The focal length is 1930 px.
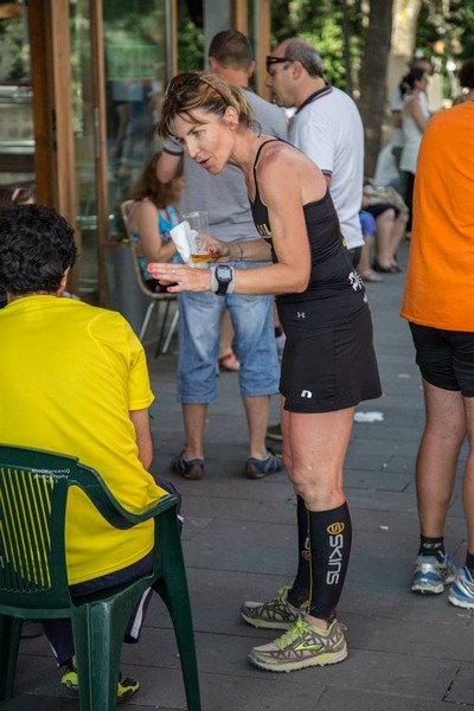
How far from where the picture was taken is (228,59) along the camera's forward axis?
30.3 ft

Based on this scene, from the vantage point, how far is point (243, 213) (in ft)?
30.0

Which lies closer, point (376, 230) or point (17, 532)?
point (17, 532)

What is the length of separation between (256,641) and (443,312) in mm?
1294

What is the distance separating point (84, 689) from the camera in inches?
185

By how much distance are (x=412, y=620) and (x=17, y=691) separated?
147 centimetres

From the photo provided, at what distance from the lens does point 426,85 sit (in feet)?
71.9

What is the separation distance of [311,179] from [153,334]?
897cm

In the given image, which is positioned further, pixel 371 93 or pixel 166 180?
pixel 371 93

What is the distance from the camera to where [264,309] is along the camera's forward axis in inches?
368

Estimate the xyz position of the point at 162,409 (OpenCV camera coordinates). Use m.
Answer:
(-0.44, 0.32, 11.39)

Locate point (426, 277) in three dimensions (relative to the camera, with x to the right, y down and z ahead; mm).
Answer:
(658, -270, 6709)

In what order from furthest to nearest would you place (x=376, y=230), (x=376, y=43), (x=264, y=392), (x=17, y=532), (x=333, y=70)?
(x=333, y=70) → (x=376, y=43) → (x=376, y=230) → (x=264, y=392) → (x=17, y=532)

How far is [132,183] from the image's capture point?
14.7m

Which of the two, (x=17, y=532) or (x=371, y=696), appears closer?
(x=17, y=532)

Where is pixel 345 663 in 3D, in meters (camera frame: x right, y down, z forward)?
(0.34, 0.97, 6.09)

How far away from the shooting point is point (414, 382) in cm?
1254

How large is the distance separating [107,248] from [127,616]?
8.94m

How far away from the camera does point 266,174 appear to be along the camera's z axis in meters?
5.61

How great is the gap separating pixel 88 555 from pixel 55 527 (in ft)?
1.08

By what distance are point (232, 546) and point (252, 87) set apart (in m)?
8.88

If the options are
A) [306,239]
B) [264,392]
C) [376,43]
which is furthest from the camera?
[376,43]

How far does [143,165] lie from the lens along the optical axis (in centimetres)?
1494
